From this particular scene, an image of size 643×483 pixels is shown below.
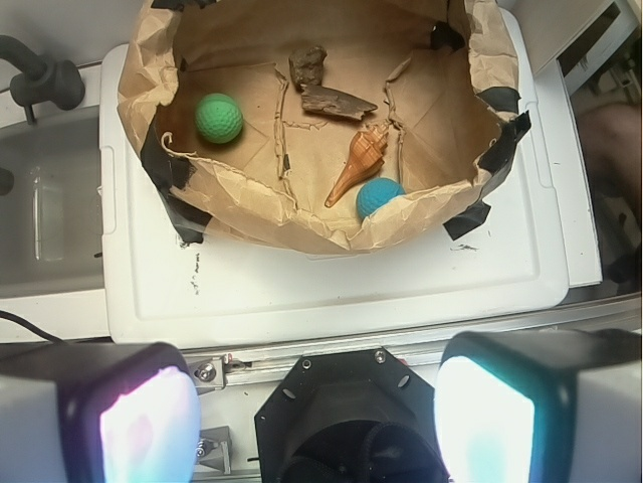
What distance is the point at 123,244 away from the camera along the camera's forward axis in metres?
0.30

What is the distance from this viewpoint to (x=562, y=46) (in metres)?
0.25

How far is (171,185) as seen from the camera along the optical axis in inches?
7.54

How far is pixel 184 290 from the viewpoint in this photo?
29.4 cm

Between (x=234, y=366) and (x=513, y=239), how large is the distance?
0.902 ft

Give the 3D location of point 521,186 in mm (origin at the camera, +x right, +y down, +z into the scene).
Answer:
(200, -55, 296)

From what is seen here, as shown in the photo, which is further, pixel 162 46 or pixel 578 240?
pixel 578 240

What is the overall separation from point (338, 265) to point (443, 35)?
0.22m

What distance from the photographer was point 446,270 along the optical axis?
11.44 inches

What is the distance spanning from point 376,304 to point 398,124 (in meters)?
0.16

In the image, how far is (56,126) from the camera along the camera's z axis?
330mm

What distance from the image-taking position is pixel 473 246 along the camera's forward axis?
0.958 ft

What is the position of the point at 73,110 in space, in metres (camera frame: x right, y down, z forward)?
(-0.245, -0.144, 0.332)

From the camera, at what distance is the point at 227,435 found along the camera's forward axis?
11.05 inches

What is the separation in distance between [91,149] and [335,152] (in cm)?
24.7

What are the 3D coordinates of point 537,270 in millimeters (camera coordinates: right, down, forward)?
(210, 22, 289)

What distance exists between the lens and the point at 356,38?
30.3cm

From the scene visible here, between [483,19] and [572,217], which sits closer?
[483,19]

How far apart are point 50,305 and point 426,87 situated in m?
0.41

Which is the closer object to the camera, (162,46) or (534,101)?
(162,46)

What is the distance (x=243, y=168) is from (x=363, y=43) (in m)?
0.16
